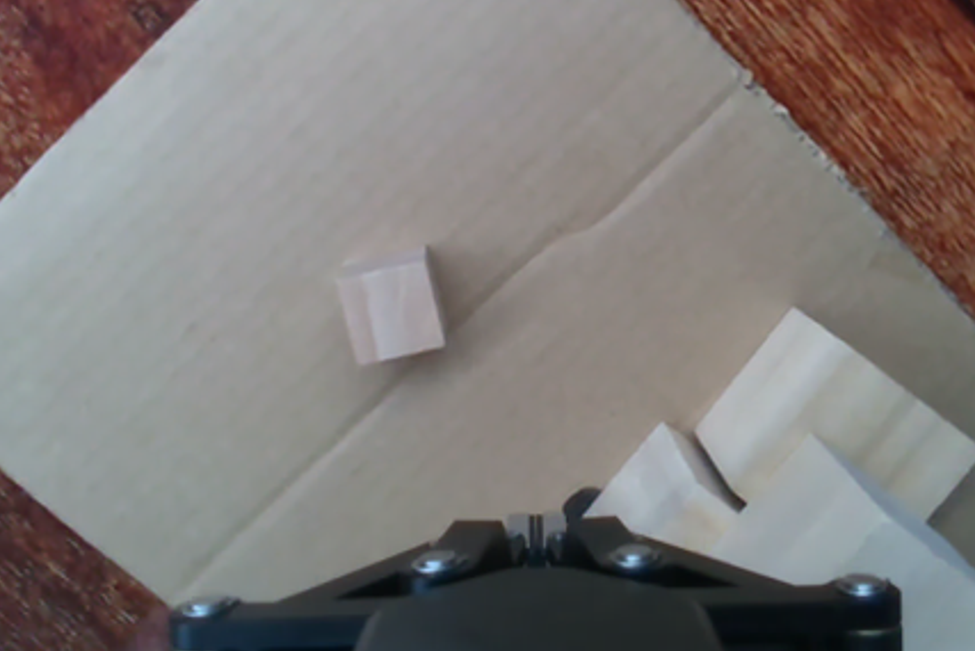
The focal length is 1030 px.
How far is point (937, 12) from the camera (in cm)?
37.8
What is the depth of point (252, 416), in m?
0.374
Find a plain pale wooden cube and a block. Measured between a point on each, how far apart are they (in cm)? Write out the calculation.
Plain pale wooden cube: at (389, 291), depth ≈ 33.9 cm
Block: at (809, 387), depth ≈ 33.7 cm
Gap across the image ≈ 14.1 cm
Depth gap = 33.9 - 33.7 = 0.2 cm
Distance = √(gap across the image² + depth gap²) = √(14.1² + 0.2²) = 14.1 cm
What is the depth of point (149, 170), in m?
0.355
